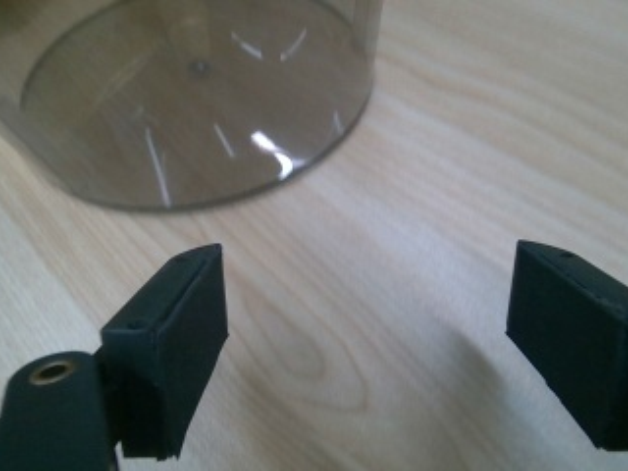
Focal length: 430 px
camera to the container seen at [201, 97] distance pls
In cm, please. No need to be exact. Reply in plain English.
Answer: The container seen at [201, 97] sits 17 centimetres from the camera.
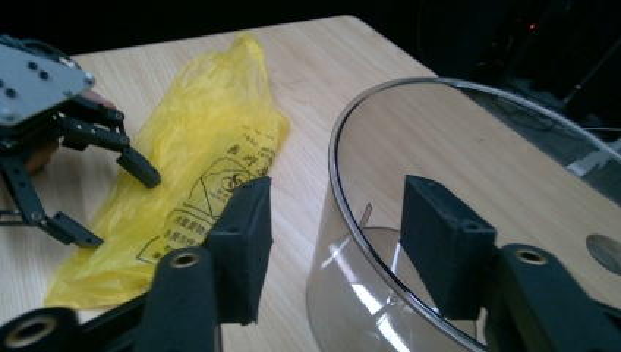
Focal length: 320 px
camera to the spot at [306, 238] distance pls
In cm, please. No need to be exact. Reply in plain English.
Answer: The spot at [306, 238] sits 29 centimetres from the camera.
